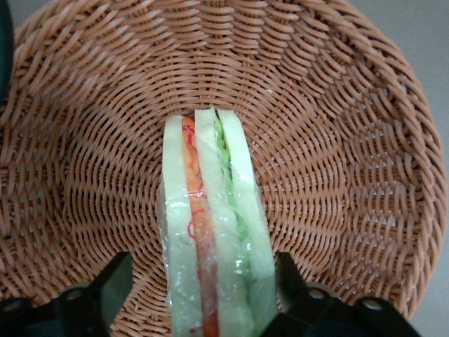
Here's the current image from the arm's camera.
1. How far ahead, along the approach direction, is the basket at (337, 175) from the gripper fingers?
Around 43 mm forward.
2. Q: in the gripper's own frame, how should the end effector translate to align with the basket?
Correction is 94 mm to the right and 43 mm up.
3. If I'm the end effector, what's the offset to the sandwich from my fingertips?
5 mm to the right, 27 mm up and 31 mm back to get there.
